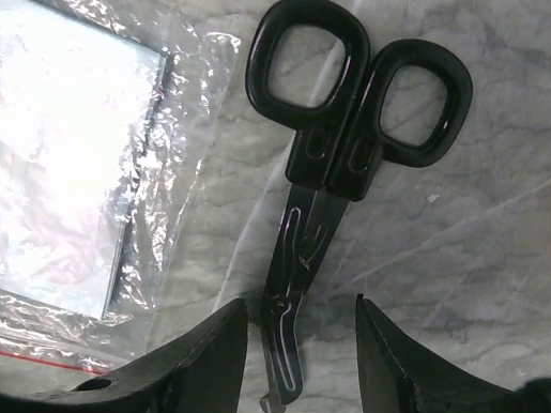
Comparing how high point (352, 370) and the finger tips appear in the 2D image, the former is lower.
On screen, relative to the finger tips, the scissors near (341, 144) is higher.
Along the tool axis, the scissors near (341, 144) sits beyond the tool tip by 2.1 cm.
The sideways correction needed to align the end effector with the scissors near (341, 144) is 1.3 cm right.
